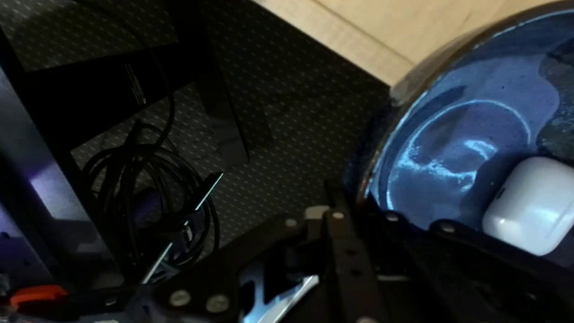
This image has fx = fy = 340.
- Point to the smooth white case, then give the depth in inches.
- x=533, y=206, 7.3 inches
